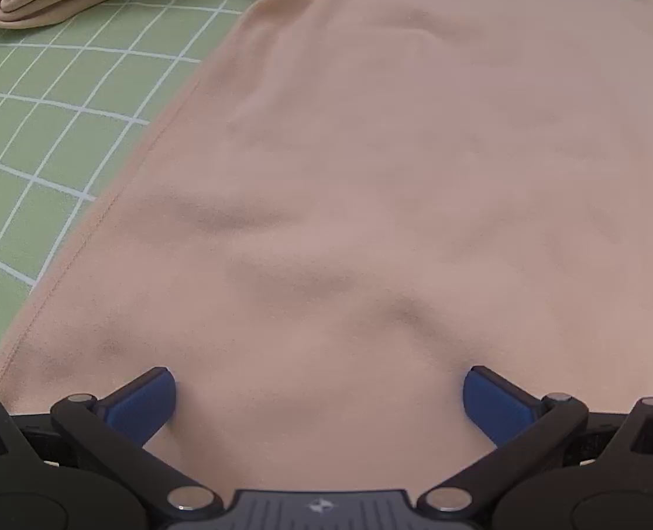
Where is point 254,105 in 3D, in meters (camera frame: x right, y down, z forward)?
(-0.034, -0.076, 0.196)

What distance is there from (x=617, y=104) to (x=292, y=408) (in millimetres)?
241

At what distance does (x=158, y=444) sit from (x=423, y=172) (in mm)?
150

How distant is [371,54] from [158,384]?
183 millimetres

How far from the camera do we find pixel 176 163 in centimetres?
18.3

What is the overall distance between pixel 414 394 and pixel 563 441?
0.07 meters

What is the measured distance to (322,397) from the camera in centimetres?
14.5

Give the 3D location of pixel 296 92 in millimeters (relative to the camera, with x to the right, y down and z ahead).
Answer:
(-14, -84, 199)

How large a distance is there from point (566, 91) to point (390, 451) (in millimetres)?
207

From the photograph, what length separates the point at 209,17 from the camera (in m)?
0.23

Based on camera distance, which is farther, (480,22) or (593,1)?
(593,1)

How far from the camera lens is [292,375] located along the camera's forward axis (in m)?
0.15

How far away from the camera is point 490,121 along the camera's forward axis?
0.19 metres

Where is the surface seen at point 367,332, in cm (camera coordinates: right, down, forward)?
(1.5, 2.4, 15.4)

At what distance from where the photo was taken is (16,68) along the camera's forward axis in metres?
0.22

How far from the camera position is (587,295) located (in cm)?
16.0

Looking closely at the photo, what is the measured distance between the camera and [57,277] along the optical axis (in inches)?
6.19

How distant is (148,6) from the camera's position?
235 mm

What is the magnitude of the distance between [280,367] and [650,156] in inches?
8.79

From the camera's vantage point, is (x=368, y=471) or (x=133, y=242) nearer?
(x=368, y=471)

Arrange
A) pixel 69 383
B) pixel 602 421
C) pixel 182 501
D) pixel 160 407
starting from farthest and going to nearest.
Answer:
pixel 69 383 > pixel 160 407 > pixel 602 421 > pixel 182 501

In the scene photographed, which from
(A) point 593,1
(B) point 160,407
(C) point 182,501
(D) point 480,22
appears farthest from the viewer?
(A) point 593,1
